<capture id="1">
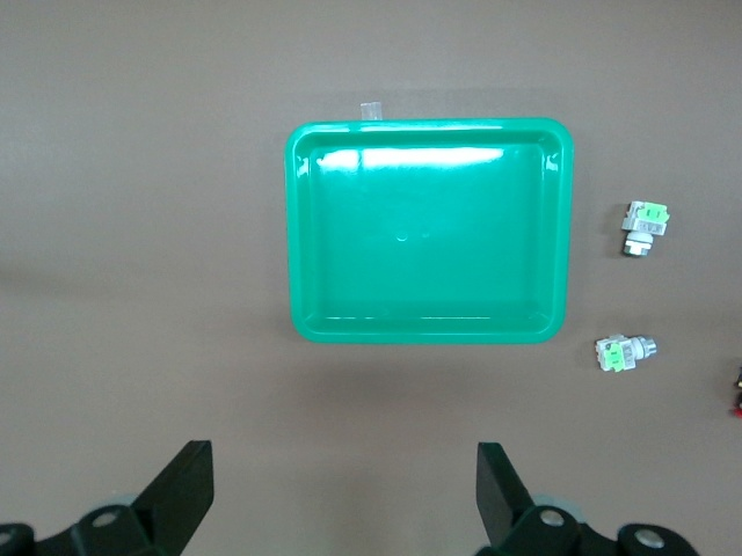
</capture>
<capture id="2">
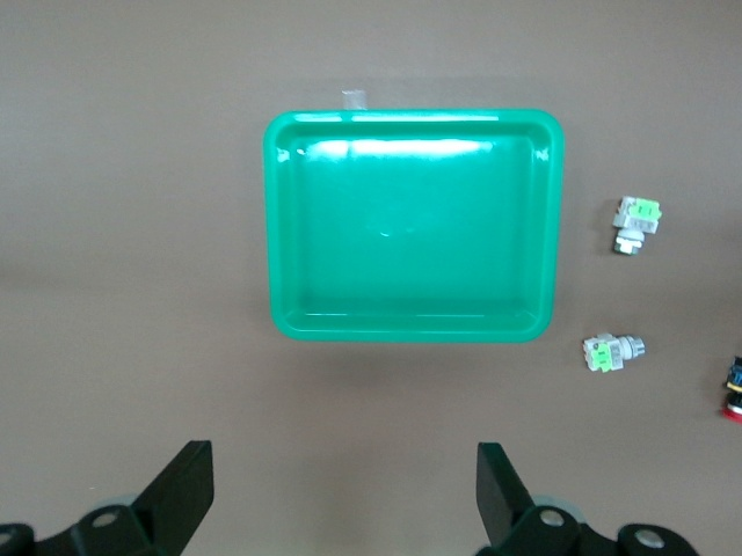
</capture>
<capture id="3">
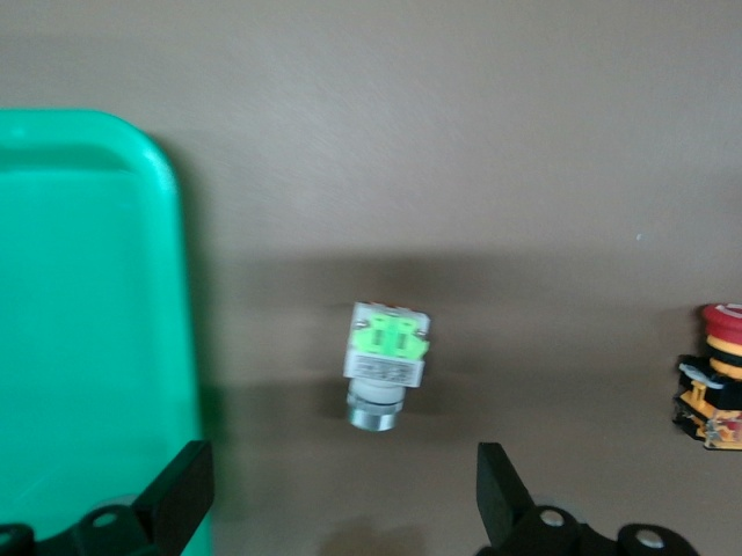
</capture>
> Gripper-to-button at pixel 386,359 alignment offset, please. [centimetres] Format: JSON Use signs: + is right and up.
{"right_cm": 1.6, "up_cm": 1.8}
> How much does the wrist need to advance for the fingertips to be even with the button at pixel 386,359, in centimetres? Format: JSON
{"result_cm": 6.3}
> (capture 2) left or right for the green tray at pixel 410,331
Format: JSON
{"result": "right"}
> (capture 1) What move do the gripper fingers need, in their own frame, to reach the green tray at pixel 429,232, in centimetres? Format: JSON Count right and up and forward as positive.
{"right_cm": 7.7, "up_cm": 9.0, "forward_cm": 40.1}
